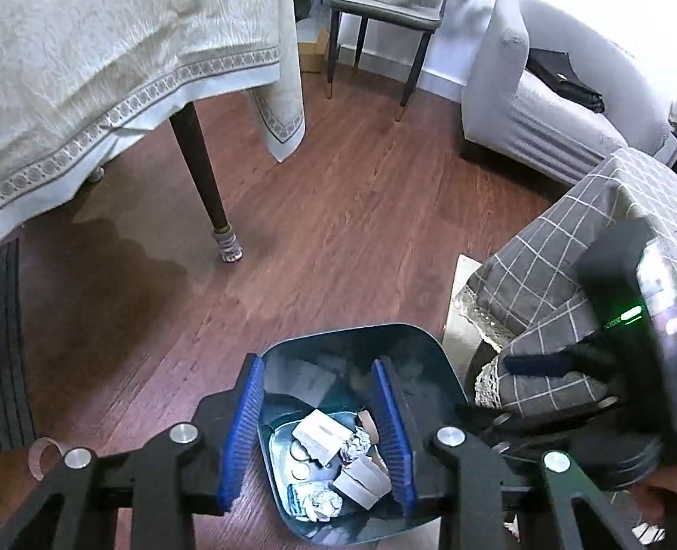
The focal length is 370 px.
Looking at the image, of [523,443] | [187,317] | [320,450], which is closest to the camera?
[523,443]

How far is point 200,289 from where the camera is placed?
732 millimetres

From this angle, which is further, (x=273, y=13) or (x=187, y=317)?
(x=187, y=317)

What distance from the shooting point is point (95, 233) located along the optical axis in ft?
2.52

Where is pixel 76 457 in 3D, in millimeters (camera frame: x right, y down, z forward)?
(-63, 45, 64)

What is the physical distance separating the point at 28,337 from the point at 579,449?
0.89 meters

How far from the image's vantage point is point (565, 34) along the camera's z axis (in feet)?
3.55

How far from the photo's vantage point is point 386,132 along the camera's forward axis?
4.152 ft

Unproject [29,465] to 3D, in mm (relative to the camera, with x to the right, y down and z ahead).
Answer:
(-530, 337, 398)

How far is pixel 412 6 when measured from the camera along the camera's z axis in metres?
1.15

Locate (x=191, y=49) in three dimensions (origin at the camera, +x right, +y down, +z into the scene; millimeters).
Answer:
(-154, -242, 316)

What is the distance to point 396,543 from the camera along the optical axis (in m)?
0.49

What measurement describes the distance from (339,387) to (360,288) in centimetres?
30.0

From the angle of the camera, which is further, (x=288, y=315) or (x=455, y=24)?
(x=455, y=24)

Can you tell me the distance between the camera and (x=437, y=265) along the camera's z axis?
2.921 ft

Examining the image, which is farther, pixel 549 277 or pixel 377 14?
pixel 377 14

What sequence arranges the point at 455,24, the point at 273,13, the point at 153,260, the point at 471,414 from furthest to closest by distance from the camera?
1. the point at 455,24
2. the point at 153,260
3. the point at 273,13
4. the point at 471,414

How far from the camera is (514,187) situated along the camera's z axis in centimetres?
120.0

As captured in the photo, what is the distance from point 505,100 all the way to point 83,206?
129.1cm

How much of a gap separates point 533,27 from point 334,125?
962 millimetres

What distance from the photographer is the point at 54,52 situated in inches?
6.56

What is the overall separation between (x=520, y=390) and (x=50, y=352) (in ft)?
2.64

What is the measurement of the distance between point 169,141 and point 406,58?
120.0 centimetres
